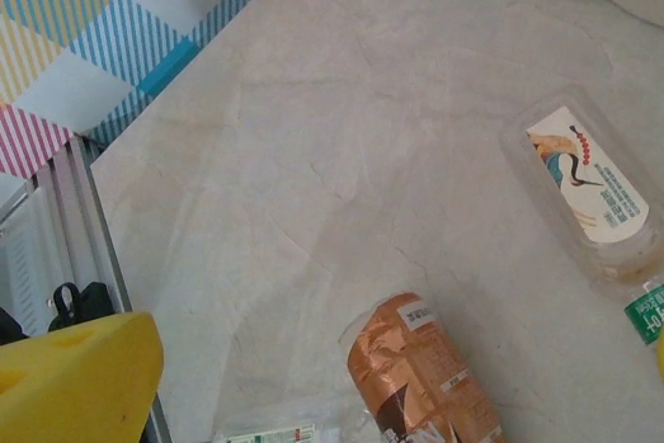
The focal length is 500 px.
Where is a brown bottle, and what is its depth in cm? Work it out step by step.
Pixel: (425, 376)
Edge pixels: (369, 414), (466, 364)
Size in pixels = √((466 - 369)² + (414 - 364)²) = 109 px
True size ≈ 5.8 cm
Distance from the camera = focal length · true size / size in pixels = 500 · 5.8 / 109 = 26.6 cm
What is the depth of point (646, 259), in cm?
25.0
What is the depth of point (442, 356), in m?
0.260
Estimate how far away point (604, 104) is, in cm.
32.4
